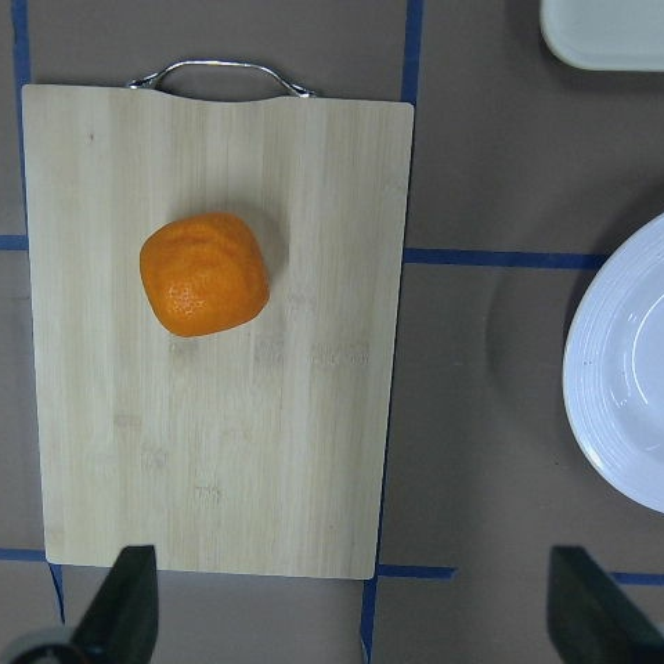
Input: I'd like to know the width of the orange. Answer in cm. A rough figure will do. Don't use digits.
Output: seven centimetres
